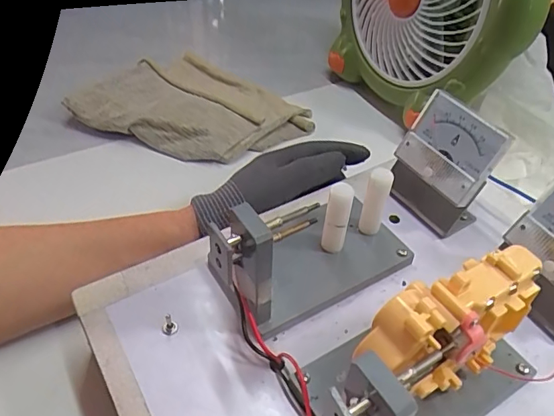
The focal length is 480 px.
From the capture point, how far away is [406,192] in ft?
1.158

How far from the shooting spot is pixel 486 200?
35.7cm

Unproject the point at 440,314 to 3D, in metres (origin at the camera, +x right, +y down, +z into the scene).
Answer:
(0.068, 0.044, 0.201)

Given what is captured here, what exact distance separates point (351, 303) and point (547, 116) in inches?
13.67

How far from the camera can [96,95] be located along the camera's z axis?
52.0cm

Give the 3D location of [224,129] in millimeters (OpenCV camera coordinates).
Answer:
(-55, -82, 504)

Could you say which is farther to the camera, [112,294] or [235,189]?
[235,189]

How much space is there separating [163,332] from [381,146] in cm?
35.6

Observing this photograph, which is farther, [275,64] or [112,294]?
[275,64]

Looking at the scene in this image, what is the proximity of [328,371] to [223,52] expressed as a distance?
69.4 cm

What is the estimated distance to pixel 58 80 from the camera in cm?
52.6

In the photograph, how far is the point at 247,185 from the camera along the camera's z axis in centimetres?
37.0

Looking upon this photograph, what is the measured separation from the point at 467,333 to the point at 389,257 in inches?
4.70

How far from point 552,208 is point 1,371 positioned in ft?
1.223

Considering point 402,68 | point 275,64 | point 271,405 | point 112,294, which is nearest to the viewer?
point 271,405

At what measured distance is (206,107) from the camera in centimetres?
53.0

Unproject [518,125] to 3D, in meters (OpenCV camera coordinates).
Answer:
(0.263, -0.090, 0.529)

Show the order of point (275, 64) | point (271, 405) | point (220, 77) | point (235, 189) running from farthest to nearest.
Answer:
point (275, 64), point (220, 77), point (235, 189), point (271, 405)

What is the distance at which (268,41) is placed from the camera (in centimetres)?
76.2

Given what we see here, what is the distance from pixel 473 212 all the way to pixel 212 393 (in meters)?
0.224

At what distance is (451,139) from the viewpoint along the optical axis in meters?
0.327

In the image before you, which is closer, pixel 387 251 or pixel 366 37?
pixel 387 251

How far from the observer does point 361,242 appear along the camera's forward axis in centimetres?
32.8
